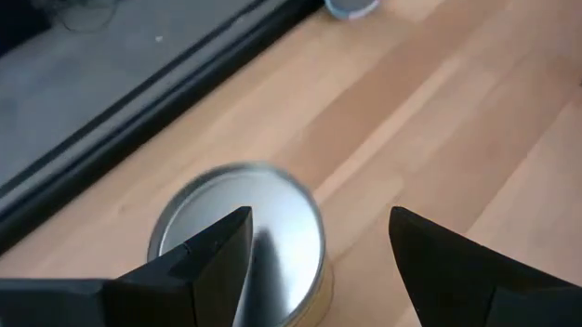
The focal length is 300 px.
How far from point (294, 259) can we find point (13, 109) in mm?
1543

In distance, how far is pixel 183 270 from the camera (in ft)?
0.202

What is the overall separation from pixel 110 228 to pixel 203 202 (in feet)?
0.498

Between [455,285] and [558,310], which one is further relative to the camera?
[455,285]

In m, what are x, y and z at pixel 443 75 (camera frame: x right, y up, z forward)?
(0.131, 0.076, 0.259)

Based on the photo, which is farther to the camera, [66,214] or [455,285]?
[66,214]

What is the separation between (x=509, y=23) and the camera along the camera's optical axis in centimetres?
27.8

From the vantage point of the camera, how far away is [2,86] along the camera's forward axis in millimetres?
1267

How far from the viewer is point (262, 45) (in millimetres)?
303

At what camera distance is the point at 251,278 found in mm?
106

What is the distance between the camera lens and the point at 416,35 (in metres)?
0.287

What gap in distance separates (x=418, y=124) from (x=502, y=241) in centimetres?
9.9

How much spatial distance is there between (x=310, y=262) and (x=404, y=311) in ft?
0.343

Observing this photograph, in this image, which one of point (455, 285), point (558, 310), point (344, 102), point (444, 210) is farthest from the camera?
point (344, 102)

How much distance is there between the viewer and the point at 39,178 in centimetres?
23.8

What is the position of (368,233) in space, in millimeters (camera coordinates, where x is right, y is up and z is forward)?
(52, -47, 200)

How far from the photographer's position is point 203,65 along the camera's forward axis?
28.4cm

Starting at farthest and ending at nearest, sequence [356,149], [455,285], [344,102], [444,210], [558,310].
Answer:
[344,102] > [356,149] > [444,210] > [455,285] > [558,310]

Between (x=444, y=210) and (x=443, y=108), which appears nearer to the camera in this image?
(x=444, y=210)

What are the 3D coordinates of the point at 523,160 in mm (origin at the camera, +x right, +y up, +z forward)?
(165, 2, 210)

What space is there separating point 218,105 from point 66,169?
13.4 cm

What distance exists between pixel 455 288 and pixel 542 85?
0.253 meters

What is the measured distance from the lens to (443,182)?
0.690 feet
